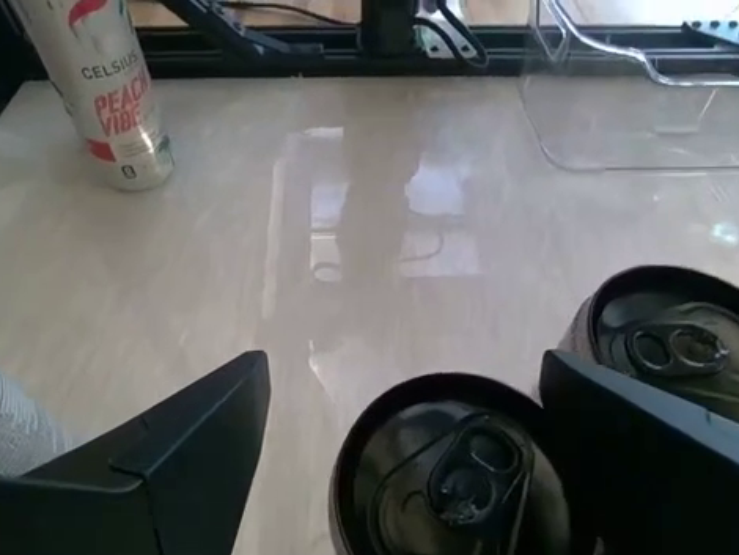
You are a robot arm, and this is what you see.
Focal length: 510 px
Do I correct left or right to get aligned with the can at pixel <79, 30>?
left
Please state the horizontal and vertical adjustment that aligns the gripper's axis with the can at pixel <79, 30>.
left 17.7 centimeters, up 9.1 centimeters
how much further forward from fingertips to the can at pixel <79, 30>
23.0 centimeters
